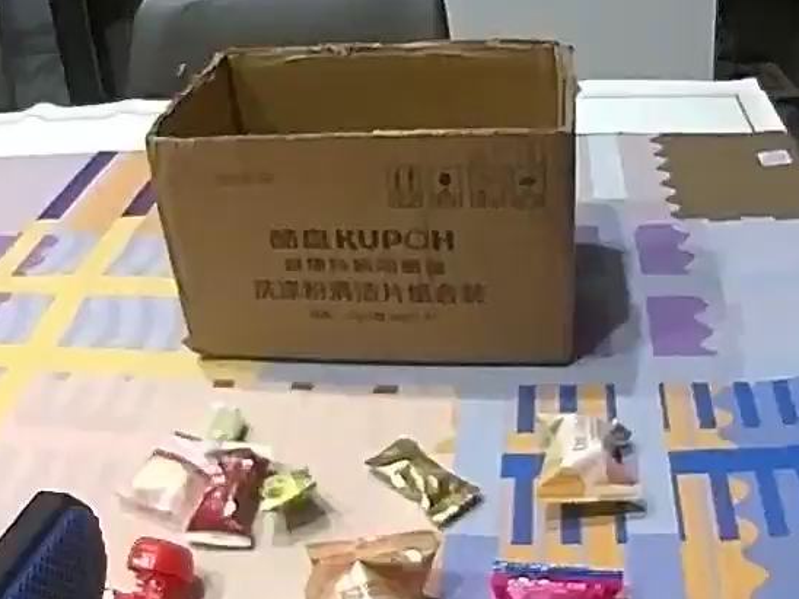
Which one is less deep in the scene, the box at pixel (352, 197) or the gold foil packet at pixel (368, 586)?
Answer: gold foil packet
Measure the width of the box at pixel (352, 197) from the image. (in centimeters) No need to be exact. Leave out the unit.
Answer: 23
